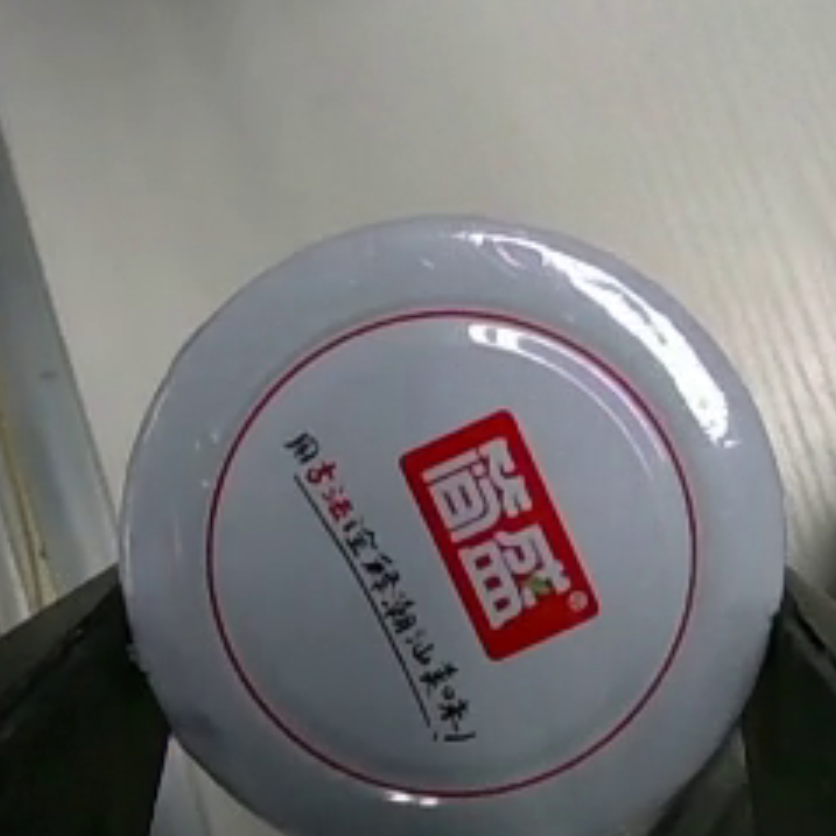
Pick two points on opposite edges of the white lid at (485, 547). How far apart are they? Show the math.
Real size ≈ 6.0 cm
Edges: (124, 547), (781, 547)
Apparent size = 781 − 124 = 657 px
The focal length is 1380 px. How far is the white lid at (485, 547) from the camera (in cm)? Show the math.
Distance = focal length × real size ÷ apparent size = 1380 × 6.0 ÷ 657 = 12.6 cm
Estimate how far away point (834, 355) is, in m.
0.351
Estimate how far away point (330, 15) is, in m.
0.377
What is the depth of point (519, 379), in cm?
12.4
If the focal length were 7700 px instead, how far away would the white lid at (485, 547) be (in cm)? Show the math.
Distance = focal length × real size ÷ apparent size = 7700 × 6.0 ÷ 657 = 70.3 cm
